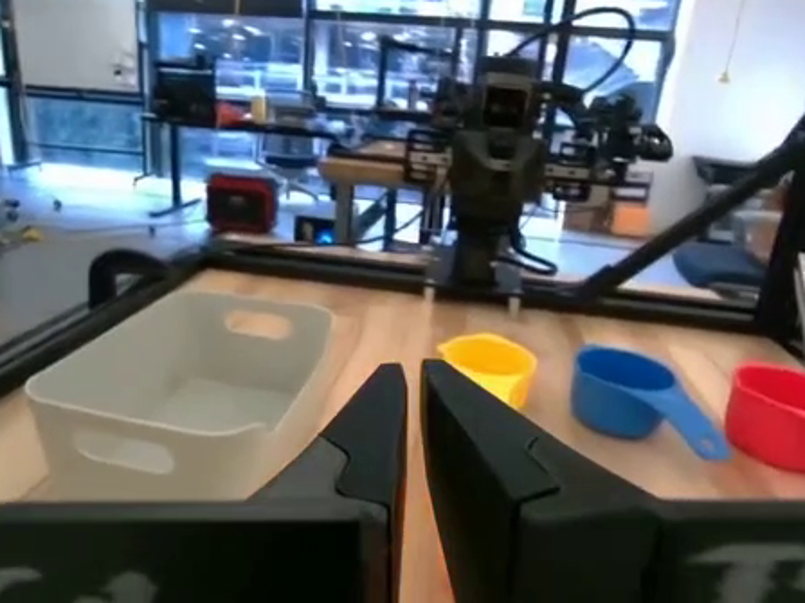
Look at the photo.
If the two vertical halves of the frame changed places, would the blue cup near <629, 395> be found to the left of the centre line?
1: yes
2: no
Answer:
1
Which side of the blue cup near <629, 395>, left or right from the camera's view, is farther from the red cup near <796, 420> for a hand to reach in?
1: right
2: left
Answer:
2
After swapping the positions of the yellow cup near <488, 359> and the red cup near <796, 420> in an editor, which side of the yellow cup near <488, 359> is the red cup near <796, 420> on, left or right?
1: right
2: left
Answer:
2
